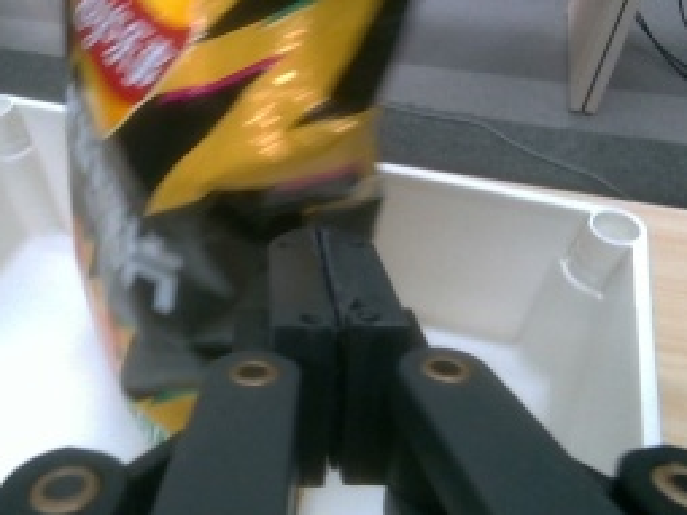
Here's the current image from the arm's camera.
Input: The surface at column 295, row 33 — depth in mm? Answer in JSON.
Output: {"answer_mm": 95}
Input: The surface at column 354, row 252 — depth in mm? Answer in JSON.
Output: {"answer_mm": 96}
Input: The surface at column 618, row 411 — depth in mm? Answer in JSON.
Output: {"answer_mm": 188}
Input: The surface at column 41, row 357 — depth in mm? Answer in JSON.
Output: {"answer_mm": 262}
Input: The surface at column 383, row 413 — depth in mm? Answer in JSON.
Output: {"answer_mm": 80}
Input: The surface at column 486, row 190 — depth in mm? Answer in JSON.
Output: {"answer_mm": 234}
Input: how far away is the surface at column 612, row 93 from the camera in this shot
(Unit: mm) Answer in JSON.
Output: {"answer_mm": 1596}
Input: how far away is the surface at column 612, row 93 from the surface at column 295, row 33
(Unit: mm) Answer in JSON.
Output: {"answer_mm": 1699}
